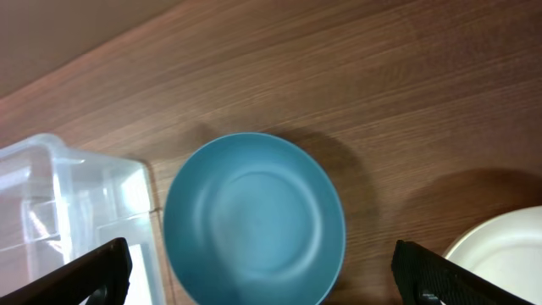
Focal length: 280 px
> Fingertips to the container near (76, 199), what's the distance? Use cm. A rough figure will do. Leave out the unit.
25
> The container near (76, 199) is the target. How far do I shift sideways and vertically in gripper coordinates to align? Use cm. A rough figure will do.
19 to the left; 8 down
